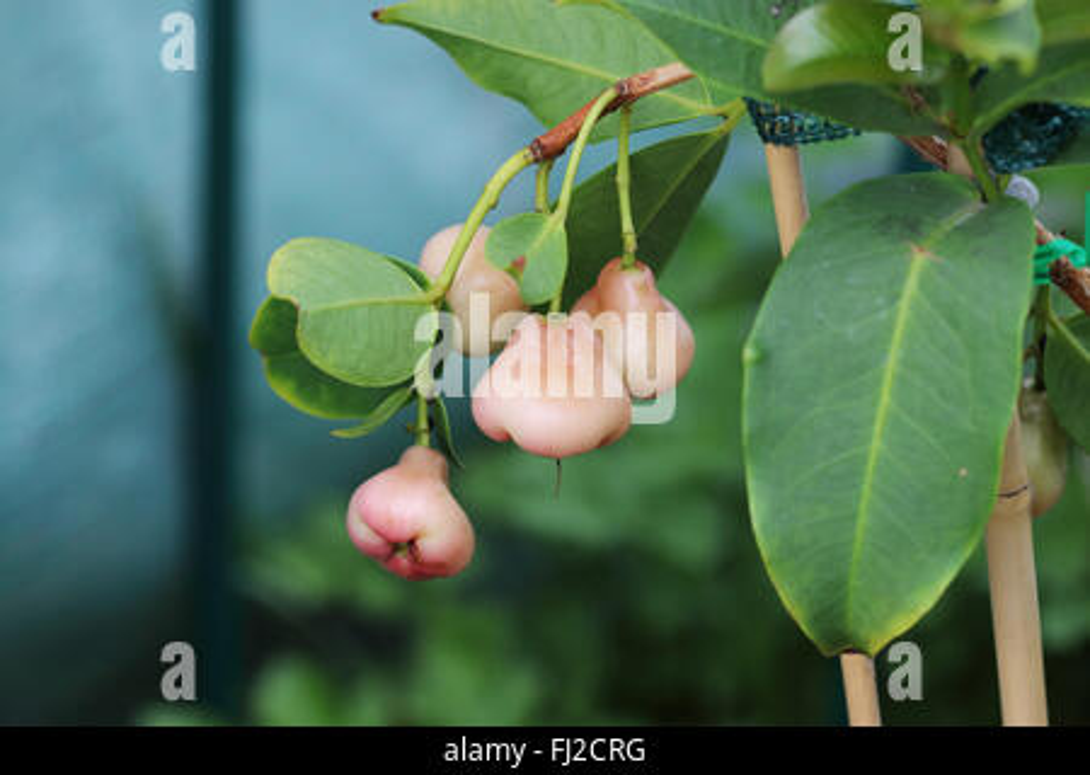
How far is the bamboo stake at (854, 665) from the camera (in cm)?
69.2
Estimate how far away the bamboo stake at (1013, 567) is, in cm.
67.2
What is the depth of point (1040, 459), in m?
0.720
